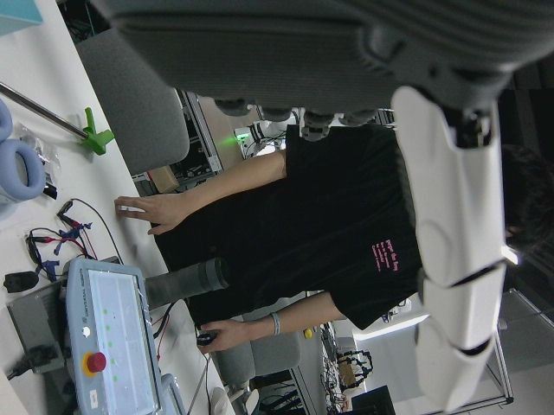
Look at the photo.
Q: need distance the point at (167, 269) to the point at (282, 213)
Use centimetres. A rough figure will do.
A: 35 cm
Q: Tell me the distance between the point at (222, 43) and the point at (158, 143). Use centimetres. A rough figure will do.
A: 108 cm
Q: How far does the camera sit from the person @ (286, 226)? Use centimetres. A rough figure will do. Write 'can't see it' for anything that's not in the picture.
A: 102 cm
